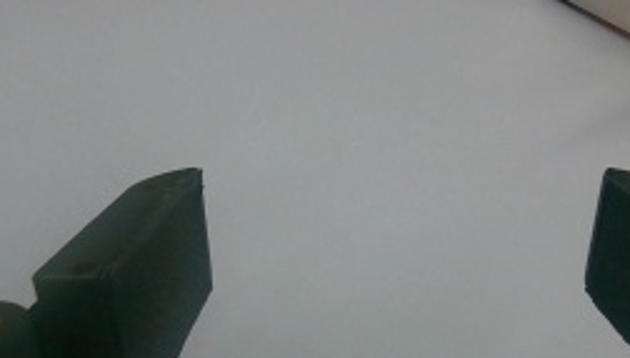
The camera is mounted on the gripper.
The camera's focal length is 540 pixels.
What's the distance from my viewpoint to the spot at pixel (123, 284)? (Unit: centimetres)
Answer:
7.6 centimetres
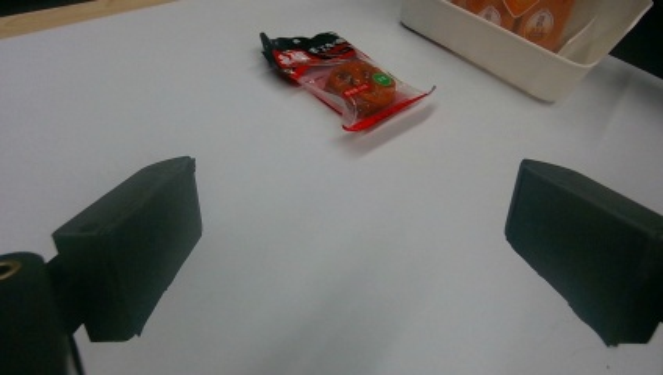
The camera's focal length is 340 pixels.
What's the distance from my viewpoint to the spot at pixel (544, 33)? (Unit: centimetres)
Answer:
39.2 centimetres
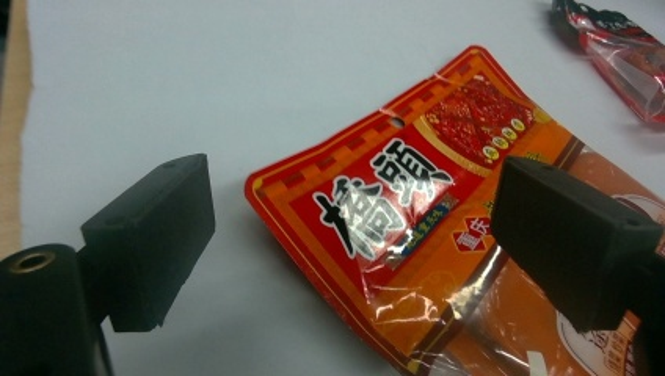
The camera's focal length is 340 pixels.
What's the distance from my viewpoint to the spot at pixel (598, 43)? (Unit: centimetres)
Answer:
25.5 centimetres
